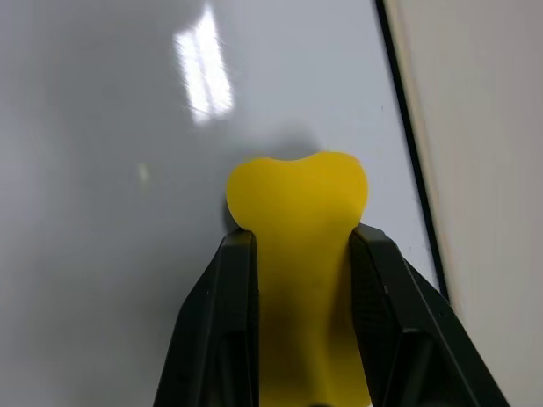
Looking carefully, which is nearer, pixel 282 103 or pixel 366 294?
pixel 366 294

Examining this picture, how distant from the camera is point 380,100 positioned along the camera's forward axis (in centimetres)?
11.9

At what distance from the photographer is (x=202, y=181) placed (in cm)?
11.1

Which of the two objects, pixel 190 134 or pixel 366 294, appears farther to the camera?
pixel 190 134

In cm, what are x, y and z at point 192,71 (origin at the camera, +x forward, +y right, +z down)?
(11.0, -2.5, -4.2)

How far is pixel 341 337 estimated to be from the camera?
8.9cm

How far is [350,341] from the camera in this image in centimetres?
8.9

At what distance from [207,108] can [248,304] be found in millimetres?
69

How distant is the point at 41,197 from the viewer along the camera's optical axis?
102 mm

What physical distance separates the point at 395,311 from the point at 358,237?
0.023 meters

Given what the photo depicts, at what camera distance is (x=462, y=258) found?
0.125m

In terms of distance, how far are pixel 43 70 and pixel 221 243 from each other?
76 mm

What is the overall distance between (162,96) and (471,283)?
0.125m

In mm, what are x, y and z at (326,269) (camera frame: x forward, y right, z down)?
(89, 14, 17)

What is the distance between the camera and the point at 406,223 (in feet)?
0.396

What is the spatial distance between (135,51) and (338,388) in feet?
0.373

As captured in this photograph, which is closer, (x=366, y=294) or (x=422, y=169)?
(x=366, y=294)

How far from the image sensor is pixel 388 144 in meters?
0.120

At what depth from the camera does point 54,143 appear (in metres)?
0.102

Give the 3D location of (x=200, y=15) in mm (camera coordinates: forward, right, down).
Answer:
(109, -22, -60)

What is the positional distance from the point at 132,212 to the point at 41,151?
32 millimetres
